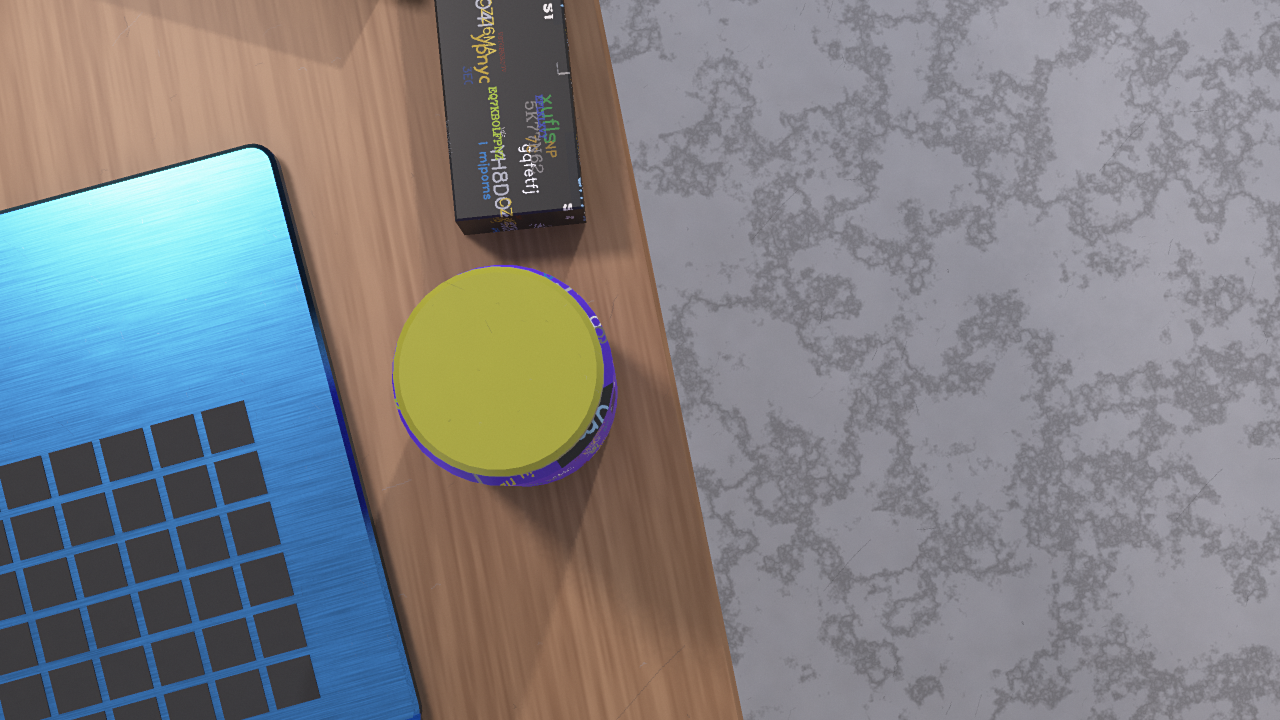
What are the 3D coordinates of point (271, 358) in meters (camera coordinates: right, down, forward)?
(-0.134, -0.001, 0.668)

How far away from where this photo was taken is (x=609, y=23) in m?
1.519

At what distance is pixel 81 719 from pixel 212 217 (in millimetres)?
187

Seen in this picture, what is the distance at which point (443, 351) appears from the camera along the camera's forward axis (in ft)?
1.784

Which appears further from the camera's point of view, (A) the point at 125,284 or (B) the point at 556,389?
(A) the point at 125,284

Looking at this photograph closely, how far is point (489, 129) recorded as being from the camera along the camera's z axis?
0.649 metres

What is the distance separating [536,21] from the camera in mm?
652

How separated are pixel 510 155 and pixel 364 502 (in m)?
0.137

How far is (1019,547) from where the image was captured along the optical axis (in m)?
1.488

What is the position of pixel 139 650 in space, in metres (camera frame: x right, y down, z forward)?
(-0.180, 0.105, 0.660)

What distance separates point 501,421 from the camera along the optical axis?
54.2 cm

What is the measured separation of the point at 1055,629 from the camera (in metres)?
1.484

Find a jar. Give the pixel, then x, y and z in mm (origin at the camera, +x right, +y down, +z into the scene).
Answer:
(505, 377), at (-40, 5, 543)

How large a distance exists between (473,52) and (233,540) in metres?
0.196

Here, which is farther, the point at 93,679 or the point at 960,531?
the point at 960,531

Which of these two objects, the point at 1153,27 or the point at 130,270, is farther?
the point at 1153,27

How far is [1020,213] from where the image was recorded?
1508mm

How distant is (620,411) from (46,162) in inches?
9.21
